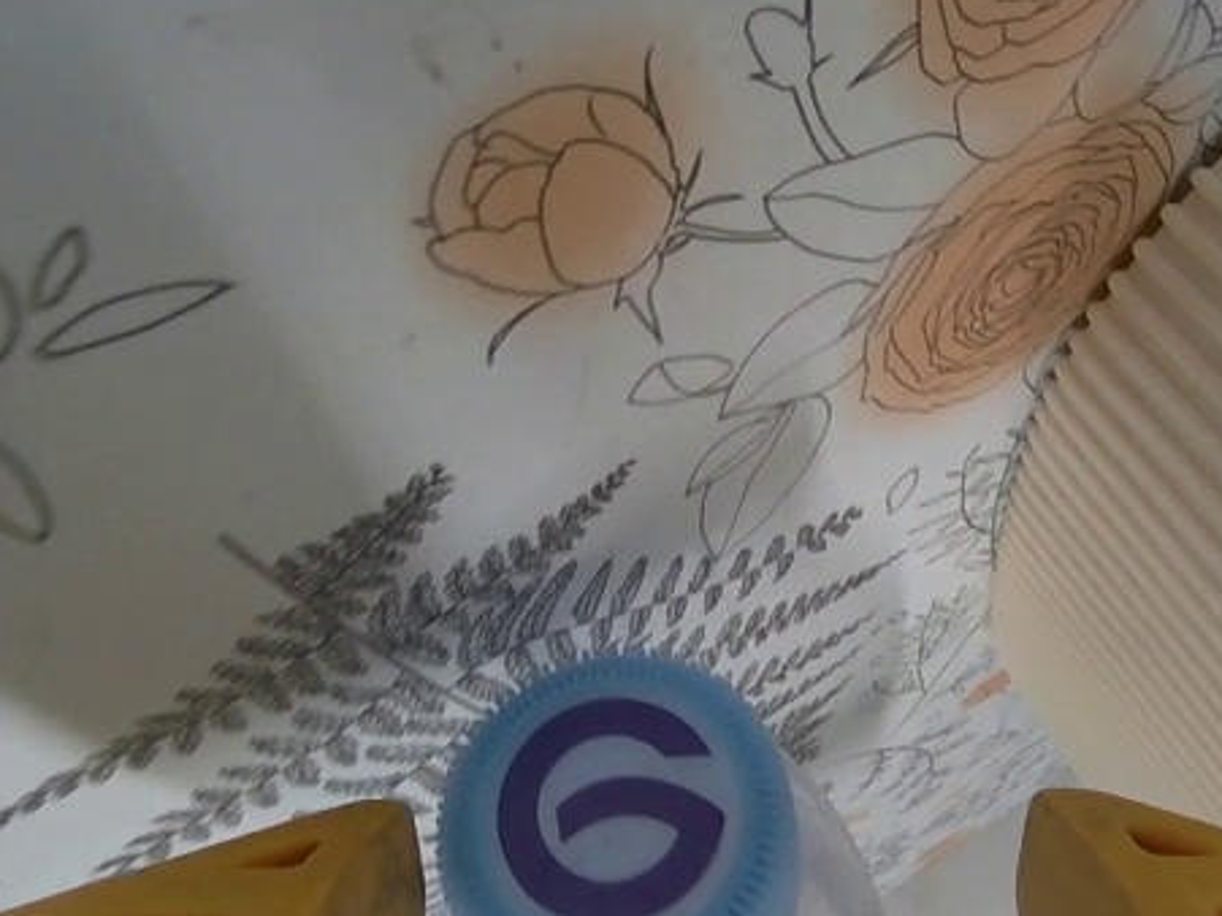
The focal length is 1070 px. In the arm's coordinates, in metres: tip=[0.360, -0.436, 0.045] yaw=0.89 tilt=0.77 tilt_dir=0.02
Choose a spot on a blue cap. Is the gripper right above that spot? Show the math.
Blue cap: at (619, 819)
Where the gripper would land: (717, 839)
Error right in the image ≈ -0.007 m
Error up in the image ≈ 0.005 m
Image right, in the arm's axes = (cos(yaw), sin(yaw)) = (cos(0.89), sin(0.89)) = (0.629, 0.777)
Image up, in the arm's axes = (-sin(yaw), cos(yaw)) = (-0.777, 0.629)
Move = error right × image right + error up × image up = -0.007 × (0.629, 0.777) + 0.005 × (-0.777, 0.629) = (-0.008, -0.002) m
Goal = tip + move = (0.360, -0.436) + (-0.008, -0.002) = (0.352, -0.438) m
Distance to move = √((-0.008)² + (-0.002)²) = 0.008 m
Lined up (within 0.02 m)? 0.008 < 0.02, so yes
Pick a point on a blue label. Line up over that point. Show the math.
Blue label: at (583, 901)
Where the gripper would land: (717, 839)
Error right in the image ≈ -0.012 m
Error up in the image ≈ 0.004 m
Image right, in the arm's axes = (cos(yaw), sin(yaw)) = (cos(0.89), sin(0.89)) = (0.629, 0.777)
Image up, in the arm's axes = (-sin(yaw), cos(yaw)) = (-0.777, 0.629)
Move = error right × image right + error up × image up = -0.012 × (0.629, 0.777) + 0.004 × (-0.777, 0.629) = (-0.011, -0.007) m
Goal = tip + move = (0.360, -0.436) + (-0.011, -0.007) = (0.349, -0.443) m
Distance to move = √((-0.011)² + (-0.007)²) = 0.013 m
Lined up before the move (within 0.02 m)? 0.013 < 0.02, so yes
